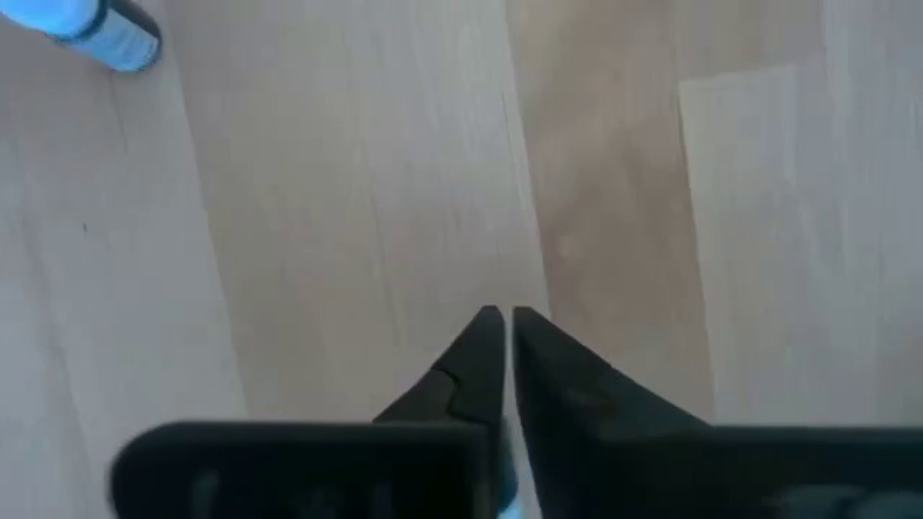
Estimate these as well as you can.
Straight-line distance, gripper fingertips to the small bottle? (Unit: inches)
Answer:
Around 4.6in.
